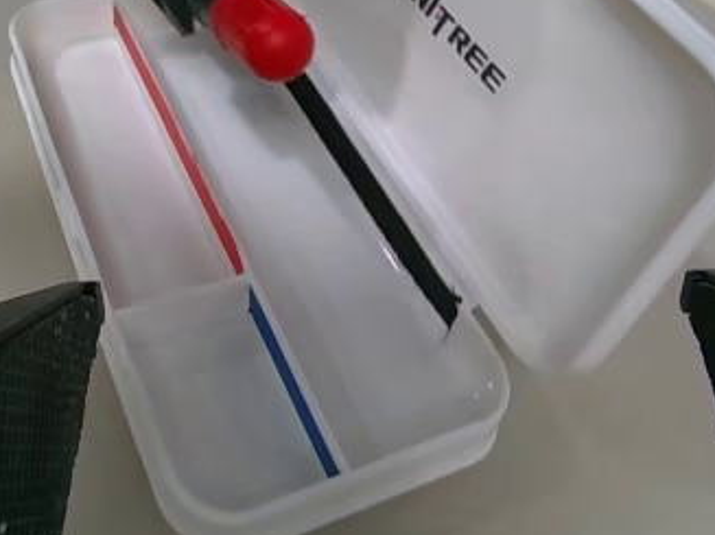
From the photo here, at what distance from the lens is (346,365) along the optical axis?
22.3 cm

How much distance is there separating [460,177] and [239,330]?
0.240 feet

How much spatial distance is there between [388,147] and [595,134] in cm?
7.9

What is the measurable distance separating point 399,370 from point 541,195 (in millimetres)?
57

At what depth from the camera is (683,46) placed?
0.170 meters

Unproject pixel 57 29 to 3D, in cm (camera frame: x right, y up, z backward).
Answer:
(-10.6, 8.4, -29.8)

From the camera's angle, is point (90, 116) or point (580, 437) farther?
point (90, 116)

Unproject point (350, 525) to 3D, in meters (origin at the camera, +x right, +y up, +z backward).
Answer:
(-0.002, -0.058, -0.196)

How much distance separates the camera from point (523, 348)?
0.220 meters

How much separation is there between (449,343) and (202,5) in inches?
4.45

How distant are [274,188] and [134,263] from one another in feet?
0.159

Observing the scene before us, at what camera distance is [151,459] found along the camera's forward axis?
0.641 feet

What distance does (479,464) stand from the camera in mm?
209

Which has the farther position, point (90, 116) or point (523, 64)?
point (90, 116)

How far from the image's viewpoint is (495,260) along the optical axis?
0.752 feet

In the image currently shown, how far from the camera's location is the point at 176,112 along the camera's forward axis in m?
0.281

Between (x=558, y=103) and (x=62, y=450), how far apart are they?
0.504ft

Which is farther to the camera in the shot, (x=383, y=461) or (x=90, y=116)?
(x=90, y=116)

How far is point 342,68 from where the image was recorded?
0.280m

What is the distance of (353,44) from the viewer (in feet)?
0.896

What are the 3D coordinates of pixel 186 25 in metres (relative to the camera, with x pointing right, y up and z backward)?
(-0.049, 0.070, -0.245)
